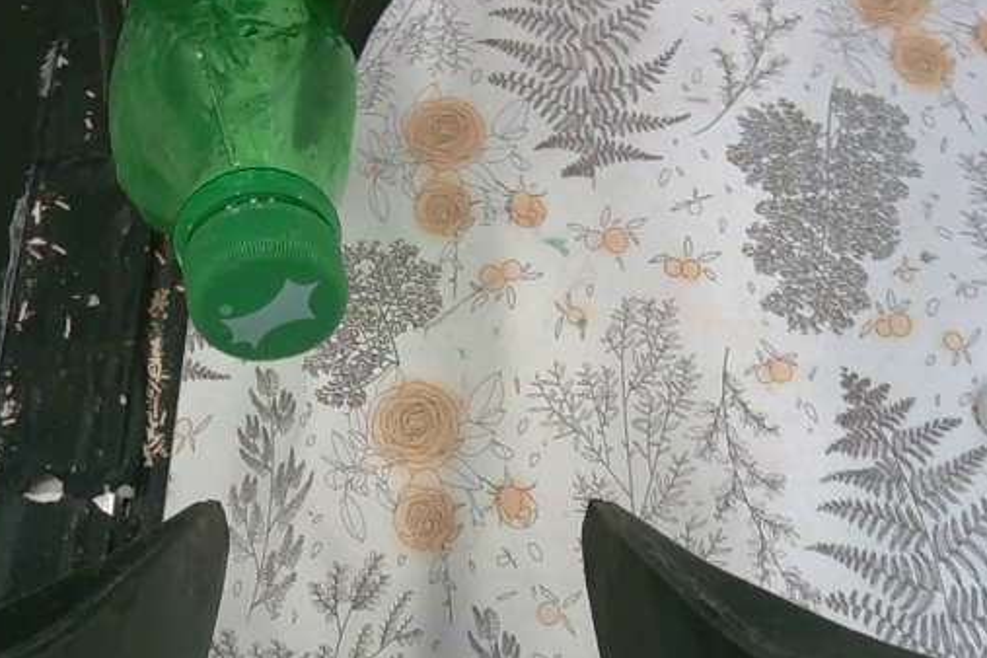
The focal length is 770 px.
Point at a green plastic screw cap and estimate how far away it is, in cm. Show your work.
Location: (257, 236)
Opposite edges: (243, 170), (283, 356)
Apparent size = √((283 − 243)² + (356 − 170)²) = 190 px
Real size ≈ 3.5 cm
Depth = focal length × real size ÷ apparent size = 770 × 3.5 ÷ 190 = 14.2 cm
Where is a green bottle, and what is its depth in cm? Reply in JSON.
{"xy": [230, 92], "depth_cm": 15.1}
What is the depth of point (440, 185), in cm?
36.6
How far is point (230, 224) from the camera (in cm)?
13.2
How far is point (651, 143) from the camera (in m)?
0.368
